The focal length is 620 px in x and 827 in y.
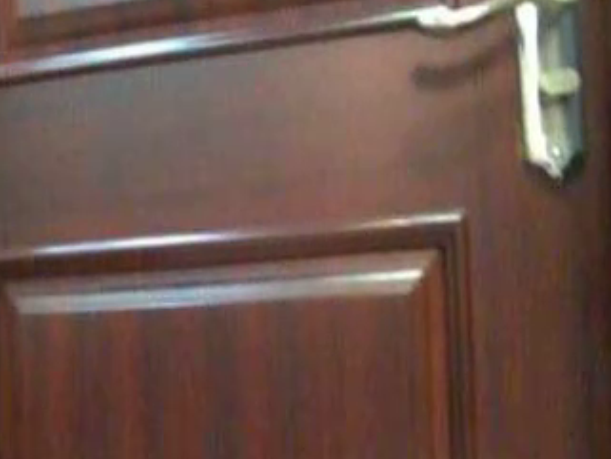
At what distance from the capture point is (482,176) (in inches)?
21.58

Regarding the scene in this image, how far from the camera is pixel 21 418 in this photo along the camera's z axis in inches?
22.11

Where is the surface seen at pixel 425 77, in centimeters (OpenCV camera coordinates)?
(10.1, -9.7, 56.1)

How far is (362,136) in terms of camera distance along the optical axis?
56.1 cm

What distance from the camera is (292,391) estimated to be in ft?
1.785

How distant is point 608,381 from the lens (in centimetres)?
52.1

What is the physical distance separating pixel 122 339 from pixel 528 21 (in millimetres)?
405

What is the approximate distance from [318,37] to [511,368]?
27.0cm

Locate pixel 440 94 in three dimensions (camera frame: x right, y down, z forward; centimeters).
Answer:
(11.3, -8.6, 55.8)

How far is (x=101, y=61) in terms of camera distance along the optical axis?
58.8 cm

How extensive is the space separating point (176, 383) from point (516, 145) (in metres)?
0.332

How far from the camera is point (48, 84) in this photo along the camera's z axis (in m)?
0.591

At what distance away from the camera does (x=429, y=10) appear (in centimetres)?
56.5

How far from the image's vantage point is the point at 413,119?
1.833 feet

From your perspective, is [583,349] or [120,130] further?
[120,130]

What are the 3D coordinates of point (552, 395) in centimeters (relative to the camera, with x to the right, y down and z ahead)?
(19.9, 10.2, 52.5)

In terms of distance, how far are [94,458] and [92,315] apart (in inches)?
3.95

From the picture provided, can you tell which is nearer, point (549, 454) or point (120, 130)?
point (549, 454)

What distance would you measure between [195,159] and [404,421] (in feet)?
0.838

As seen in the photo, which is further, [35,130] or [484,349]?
[35,130]

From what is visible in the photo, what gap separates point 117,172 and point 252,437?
0.224 metres
